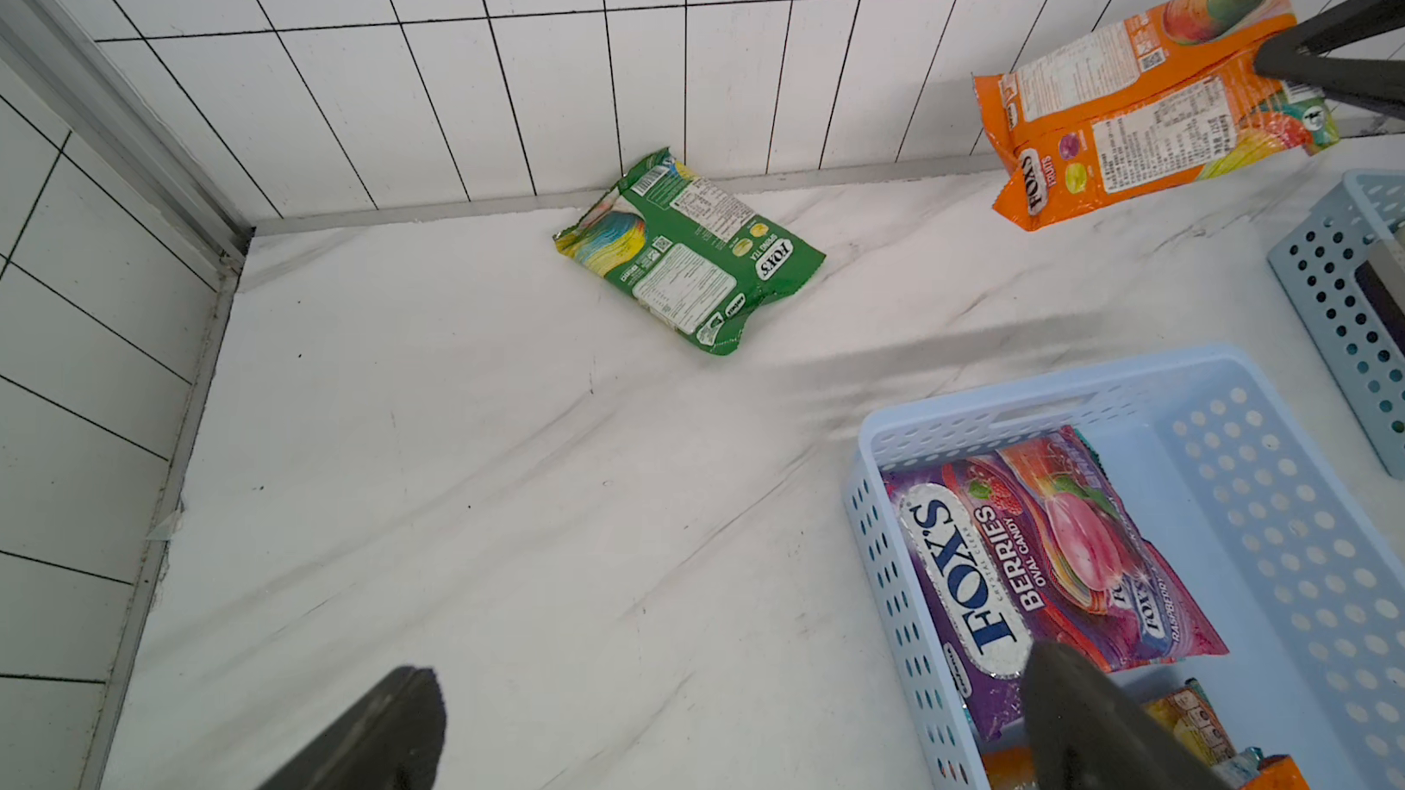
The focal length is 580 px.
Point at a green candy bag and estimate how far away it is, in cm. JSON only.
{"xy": [666, 237], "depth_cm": 45.5}
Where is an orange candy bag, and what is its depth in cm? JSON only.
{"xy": [1144, 111], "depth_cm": 31.2}
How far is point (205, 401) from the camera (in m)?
0.42
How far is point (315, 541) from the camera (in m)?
0.35
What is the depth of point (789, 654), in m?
0.34
